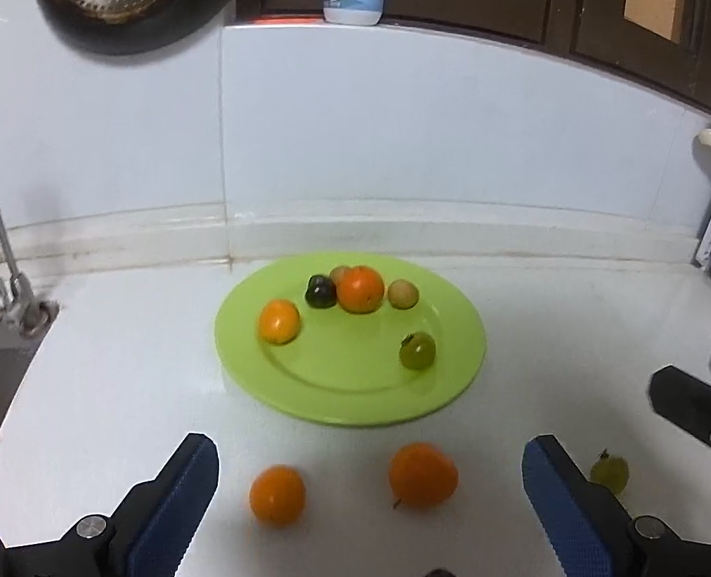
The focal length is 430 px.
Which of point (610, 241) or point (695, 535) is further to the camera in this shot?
point (610, 241)

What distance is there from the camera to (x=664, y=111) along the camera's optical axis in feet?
1.422

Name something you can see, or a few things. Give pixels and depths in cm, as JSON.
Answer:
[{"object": "white counter", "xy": [109, 394], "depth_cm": 28.5}, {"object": "green fruit", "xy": [609, 471], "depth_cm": 22.4}, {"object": "green plate", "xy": [306, 388], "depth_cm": 29.2}, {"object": "larger orange", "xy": [360, 288], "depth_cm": 36.2}]

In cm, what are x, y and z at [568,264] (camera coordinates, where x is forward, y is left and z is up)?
(50.8, -27.2, 3.5)

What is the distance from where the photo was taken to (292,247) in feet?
1.513

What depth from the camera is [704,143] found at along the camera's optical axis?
439 mm

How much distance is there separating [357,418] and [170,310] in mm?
215

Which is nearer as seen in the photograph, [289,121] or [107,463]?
[107,463]

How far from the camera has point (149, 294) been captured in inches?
15.64

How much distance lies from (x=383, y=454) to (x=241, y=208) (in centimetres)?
29.8

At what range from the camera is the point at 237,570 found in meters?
0.188

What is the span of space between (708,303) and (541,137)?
1.145 ft

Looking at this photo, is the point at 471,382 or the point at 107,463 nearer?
the point at 107,463

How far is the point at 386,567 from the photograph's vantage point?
196mm

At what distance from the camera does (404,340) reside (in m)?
0.321

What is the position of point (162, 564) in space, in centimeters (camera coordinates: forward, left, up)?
(6.8, 4.0, -5.5)

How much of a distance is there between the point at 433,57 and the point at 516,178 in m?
0.173

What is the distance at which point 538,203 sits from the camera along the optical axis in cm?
49.1
